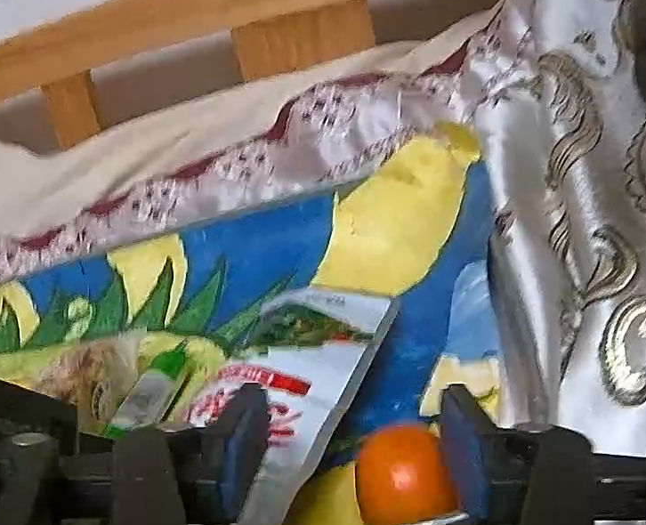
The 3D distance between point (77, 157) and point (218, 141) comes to 138 mm.
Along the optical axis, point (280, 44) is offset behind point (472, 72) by 112 mm.
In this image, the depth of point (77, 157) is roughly 526 mm.
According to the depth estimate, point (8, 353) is 399 mm from the camera.
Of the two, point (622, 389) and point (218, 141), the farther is point (218, 141).
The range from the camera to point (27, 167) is 542 mm.
